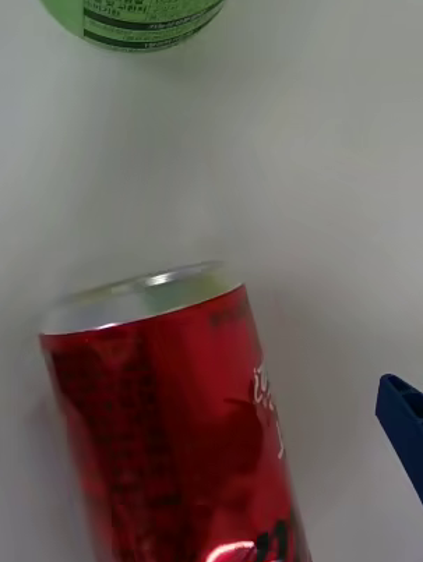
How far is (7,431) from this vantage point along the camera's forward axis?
15.9cm

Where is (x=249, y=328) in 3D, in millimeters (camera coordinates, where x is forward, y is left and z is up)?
(134, -9, -11)

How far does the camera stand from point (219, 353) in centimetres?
12.2

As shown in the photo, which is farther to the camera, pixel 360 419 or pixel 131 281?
pixel 360 419

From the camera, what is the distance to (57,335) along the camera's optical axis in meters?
0.12

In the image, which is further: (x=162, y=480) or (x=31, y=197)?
(x=31, y=197)

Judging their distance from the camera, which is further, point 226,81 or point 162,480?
point 226,81

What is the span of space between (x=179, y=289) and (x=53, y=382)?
0.125 ft

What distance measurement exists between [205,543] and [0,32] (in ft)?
0.48

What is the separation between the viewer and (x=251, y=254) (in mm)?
175

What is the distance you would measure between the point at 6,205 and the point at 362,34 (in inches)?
5.08

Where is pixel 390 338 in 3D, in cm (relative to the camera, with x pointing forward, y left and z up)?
(18.8, -5.9, -1.9)

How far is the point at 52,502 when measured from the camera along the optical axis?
0.535 feet

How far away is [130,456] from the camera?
119mm

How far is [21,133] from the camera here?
6.13 inches

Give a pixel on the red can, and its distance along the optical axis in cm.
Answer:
(187, 474), 11.9 cm

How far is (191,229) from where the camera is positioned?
0.556 feet

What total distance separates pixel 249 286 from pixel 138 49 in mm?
80
